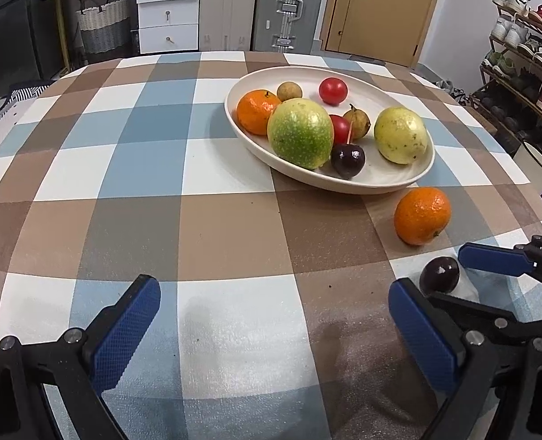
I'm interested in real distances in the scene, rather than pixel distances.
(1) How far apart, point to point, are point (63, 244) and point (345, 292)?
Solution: About 218 mm, straight-line.
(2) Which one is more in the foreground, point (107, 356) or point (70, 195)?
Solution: Point (107, 356), it seems.
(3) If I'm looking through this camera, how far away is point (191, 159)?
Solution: It's roughly 247 mm from the lens.
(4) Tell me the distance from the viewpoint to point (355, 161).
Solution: I'd say 233 mm.
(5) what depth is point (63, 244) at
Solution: Depth: 172 mm.
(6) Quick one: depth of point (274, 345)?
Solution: Roughly 155 mm.
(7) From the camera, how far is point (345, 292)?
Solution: Depth: 182 mm.
